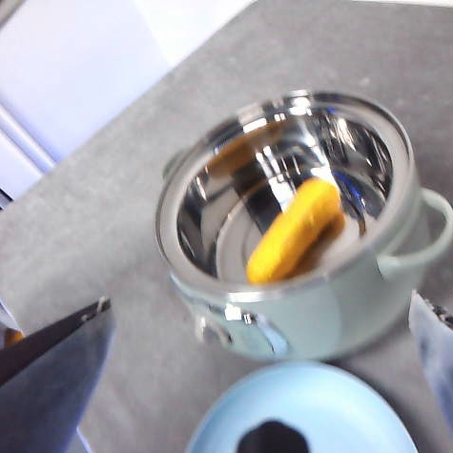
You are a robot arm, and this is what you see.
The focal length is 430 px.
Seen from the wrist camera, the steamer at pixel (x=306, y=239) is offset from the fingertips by 3.9 centimetres right.
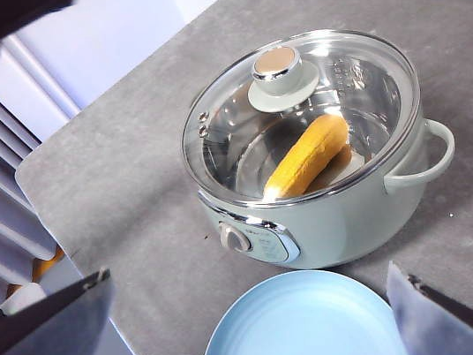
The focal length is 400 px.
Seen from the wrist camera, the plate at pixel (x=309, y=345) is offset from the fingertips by 5.3 centimetres right.
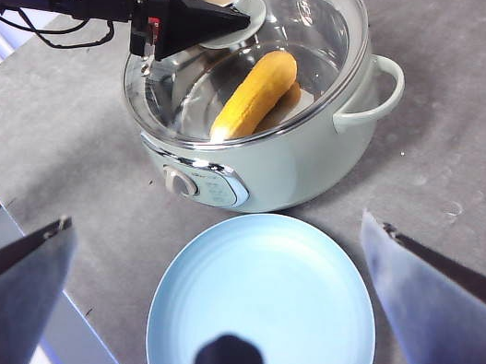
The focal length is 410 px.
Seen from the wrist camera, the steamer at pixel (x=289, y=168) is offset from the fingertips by 5.7 centimetres right.
